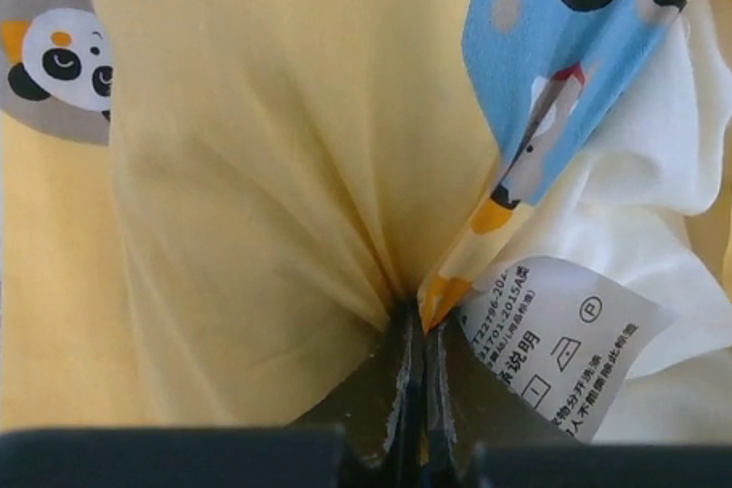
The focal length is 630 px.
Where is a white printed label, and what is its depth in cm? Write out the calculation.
Pixel: (559, 331)
Endpoints: (493, 285), (623, 375)
Size in the image = sqrt((623 - 493)^2 + (375 - 285)^2) = 158 px
True size ≈ 3.2 cm
Distance = focal length * true size / size in the image = 630 * 3.2 / 158 = 12.8 cm
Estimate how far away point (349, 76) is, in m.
0.105
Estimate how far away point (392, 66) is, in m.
0.106
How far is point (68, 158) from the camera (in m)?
0.141
